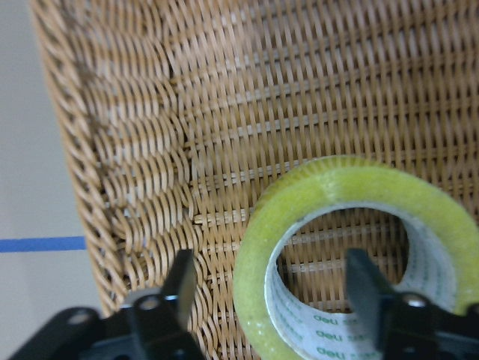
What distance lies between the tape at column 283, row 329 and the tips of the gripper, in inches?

1.2

